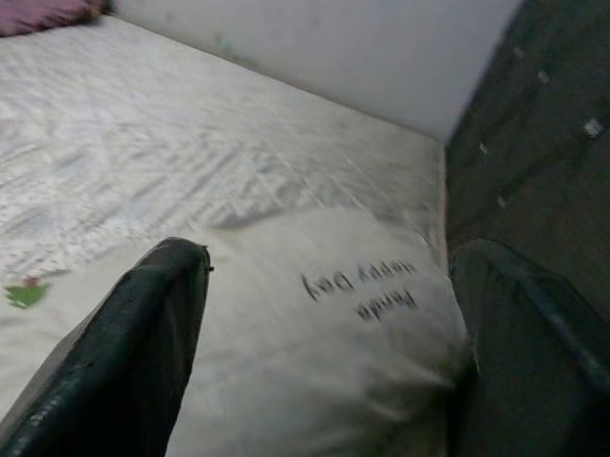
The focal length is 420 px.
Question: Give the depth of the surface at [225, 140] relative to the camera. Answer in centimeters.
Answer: around 95.6 cm

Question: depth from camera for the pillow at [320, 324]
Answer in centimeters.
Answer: around 38.9 cm

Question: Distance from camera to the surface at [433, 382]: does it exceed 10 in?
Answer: yes

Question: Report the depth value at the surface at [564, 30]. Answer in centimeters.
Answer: around 69.0 cm

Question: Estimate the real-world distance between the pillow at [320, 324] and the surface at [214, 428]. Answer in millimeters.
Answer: around 130 mm

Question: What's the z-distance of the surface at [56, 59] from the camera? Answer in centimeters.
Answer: around 106.0 cm

